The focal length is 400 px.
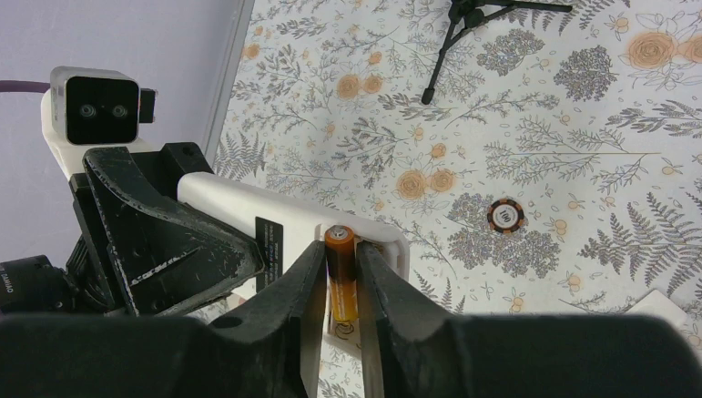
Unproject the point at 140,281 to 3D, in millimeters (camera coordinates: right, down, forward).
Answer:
(-106, 42, 195)

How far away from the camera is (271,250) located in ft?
0.55

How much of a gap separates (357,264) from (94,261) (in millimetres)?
163

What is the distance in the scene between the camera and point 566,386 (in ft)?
0.10

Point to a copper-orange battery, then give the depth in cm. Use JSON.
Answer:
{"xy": [340, 274], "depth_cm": 14.4}

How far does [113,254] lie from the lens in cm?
19.6

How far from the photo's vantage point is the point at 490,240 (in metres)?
0.46

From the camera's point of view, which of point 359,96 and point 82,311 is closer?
point 82,311

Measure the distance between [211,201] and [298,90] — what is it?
1.564 ft

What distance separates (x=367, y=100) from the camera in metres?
0.56

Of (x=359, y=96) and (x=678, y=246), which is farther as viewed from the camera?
(x=359, y=96)

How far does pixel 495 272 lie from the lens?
452 mm

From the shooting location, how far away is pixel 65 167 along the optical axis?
0.22 meters

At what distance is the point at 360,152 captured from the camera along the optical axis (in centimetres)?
56.0

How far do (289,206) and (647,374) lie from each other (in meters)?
0.14

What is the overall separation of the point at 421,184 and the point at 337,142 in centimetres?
14.6

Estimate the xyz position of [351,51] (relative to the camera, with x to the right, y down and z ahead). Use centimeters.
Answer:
(0.0, -22.1, 59.0)
